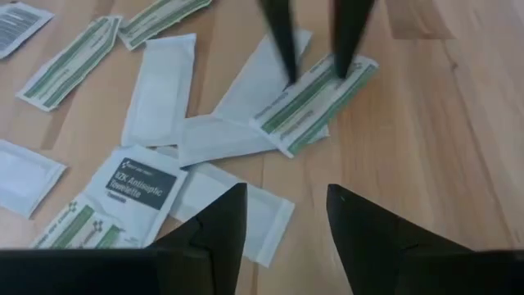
Question: In the tool frame, what is the left/right and up/down move toward the white square packet located at (157, 109)? Roughly is fine. Reply in plain English.
Answer: That's 8 centimetres to the left and 2 centimetres up.

Question: Is the separation between the strip located at (64, 70) and the tool tip below 34 centimetres? Answer yes or no.
Answer: yes

Question: depth of the white square packet located at (157, 109)
Roughly is fine. Reply in plain English.
Answer: Its depth is about 17 centimetres.

